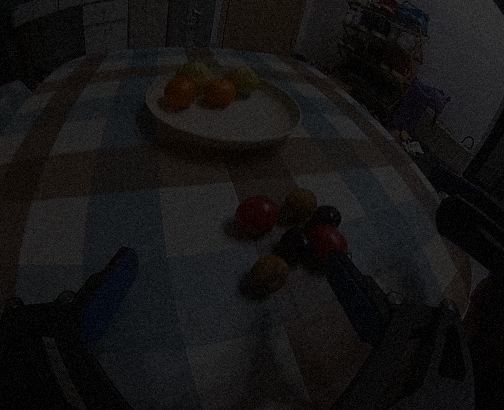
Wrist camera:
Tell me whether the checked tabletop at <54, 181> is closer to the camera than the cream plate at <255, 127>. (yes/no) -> yes
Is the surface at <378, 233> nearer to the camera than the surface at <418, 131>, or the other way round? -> the surface at <378, 233>
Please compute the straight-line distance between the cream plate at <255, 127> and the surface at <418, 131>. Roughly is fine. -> around 1094 millimeters
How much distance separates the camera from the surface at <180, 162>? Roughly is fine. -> around 206 millimeters
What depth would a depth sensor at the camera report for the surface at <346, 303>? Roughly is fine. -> around 88 millimeters
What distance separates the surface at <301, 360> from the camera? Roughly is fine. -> around 124 millimeters
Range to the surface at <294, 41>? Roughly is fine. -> around 2181 millimeters
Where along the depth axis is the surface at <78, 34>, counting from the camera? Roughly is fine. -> around 1089 millimeters
